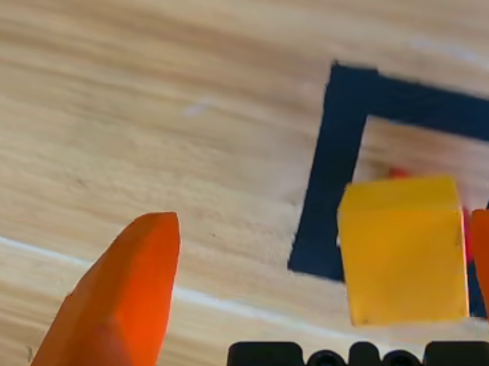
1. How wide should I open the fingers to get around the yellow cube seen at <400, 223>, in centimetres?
approx. 3.8 centimetres
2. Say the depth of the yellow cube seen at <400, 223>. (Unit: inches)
approx. 6.4 inches
